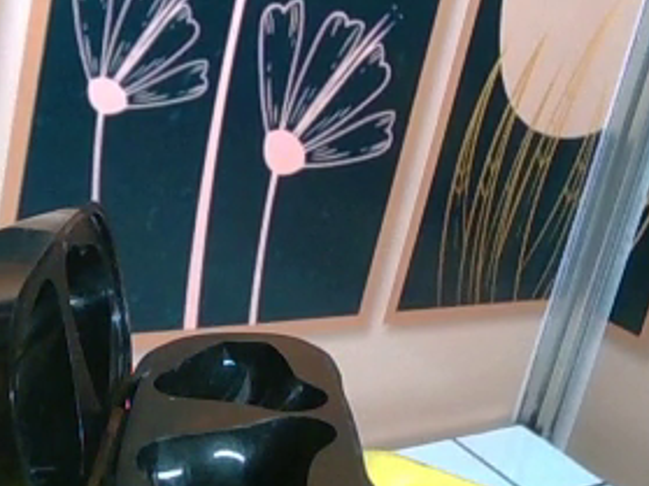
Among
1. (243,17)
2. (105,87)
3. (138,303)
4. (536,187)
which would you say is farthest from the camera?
(536,187)

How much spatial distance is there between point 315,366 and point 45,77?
18.37 inches

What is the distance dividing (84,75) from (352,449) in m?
0.492

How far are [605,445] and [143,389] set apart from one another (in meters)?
0.911

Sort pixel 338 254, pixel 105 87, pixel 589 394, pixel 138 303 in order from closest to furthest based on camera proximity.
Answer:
pixel 105 87, pixel 138 303, pixel 338 254, pixel 589 394

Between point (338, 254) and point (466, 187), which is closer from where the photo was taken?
point (338, 254)

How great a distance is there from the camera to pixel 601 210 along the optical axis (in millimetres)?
904

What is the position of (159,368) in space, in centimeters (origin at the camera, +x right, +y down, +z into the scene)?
(-1.7, 1.2, 9.2)

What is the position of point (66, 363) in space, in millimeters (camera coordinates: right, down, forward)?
(-21, 10, 75)

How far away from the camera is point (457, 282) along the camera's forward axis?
2.730 feet

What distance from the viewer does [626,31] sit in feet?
2.790

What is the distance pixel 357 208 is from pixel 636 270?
0.332 m

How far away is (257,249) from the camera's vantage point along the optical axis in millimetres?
672

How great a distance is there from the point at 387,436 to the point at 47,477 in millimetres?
796

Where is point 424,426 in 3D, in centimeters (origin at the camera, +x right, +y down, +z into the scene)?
(9.0, 16.7, 87.4)

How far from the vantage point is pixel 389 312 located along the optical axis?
31.11 inches

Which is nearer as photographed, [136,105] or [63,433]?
[63,433]

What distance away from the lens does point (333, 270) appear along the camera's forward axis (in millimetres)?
731

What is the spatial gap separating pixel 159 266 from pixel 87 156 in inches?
4.01

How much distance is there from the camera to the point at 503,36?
751 mm

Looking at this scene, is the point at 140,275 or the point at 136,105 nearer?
the point at 136,105

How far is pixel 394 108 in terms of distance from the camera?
70.5 cm

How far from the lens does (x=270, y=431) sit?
8.2 cm
